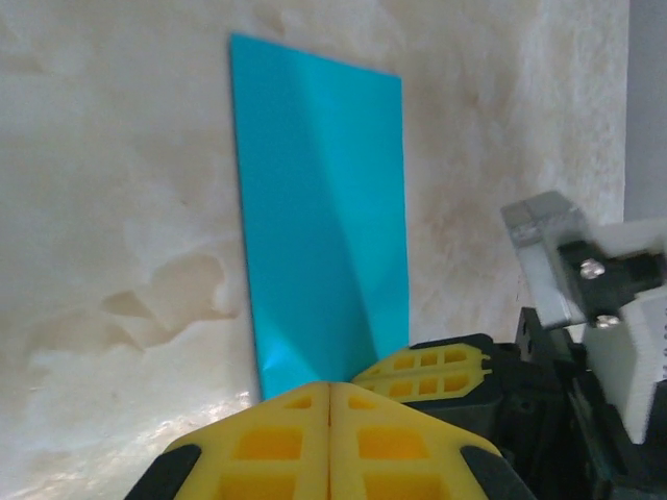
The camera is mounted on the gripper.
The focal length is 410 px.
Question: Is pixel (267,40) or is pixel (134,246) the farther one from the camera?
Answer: pixel (267,40)

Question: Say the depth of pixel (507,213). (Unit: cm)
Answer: around 15.6 centimetres

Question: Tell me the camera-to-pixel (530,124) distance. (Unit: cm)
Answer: around 31.7 centimetres

